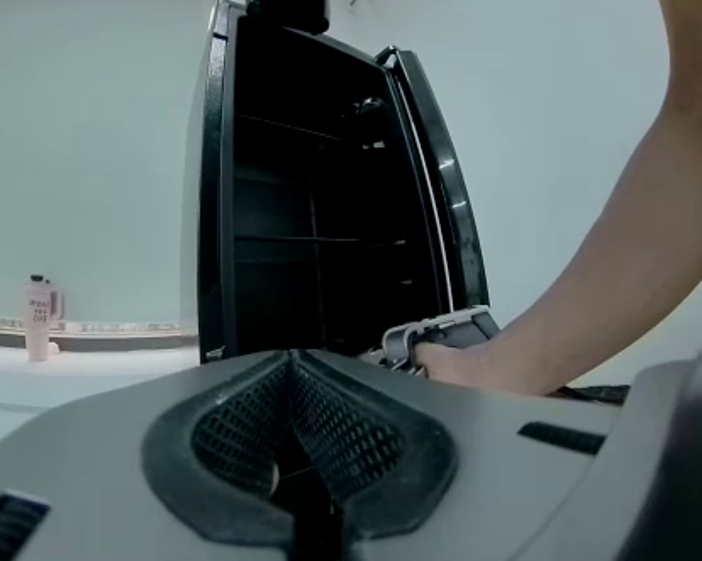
How far is the fridge at x=307, y=221 from me, looking through this camera? Reply in plain English.
Along the camera's viewing axis, the fridge at x=307, y=221 is 25.6 in out.

Which has the larger distance to the camera, the surface at x=431, y=5 or the surface at x=165, y=202? Reply in plain English.
Between the surface at x=431, y=5 and the surface at x=165, y=202, the object deeper in the scene is the surface at x=431, y=5.

The surface at x=524, y=219 or the surface at x=131, y=141: which one is farther away from the camera? Reply in plain English.
Comparing how far the surface at x=524, y=219 and the surface at x=131, y=141 are from the camera, the farther is the surface at x=524, y=219.

Estimate how far from the lens the surface at x=458, y=326 is. Reply in plain English.
The camera's distance to the surface at x=458, y=326 comes out to 10.4 in.

What's the distance from my viewpoint to the surface at x=463, y=33? Reply in plain English.
The image puts the surface at x=463, y=33 at a depth of 39.1 in.

Distance of the fridge at x=307, y=221 relative to the surface at x=458, y=326? Reply in plain English.
Measured point to point, the surface at x=458, y=326 and the fridge at x=307, y=221 are 19.2 in apart.

What's the depth to the surface at x=504, y=231? Reply in plain English.
From the lens, the surface at x=504, y=231 is about 44.4 in away.

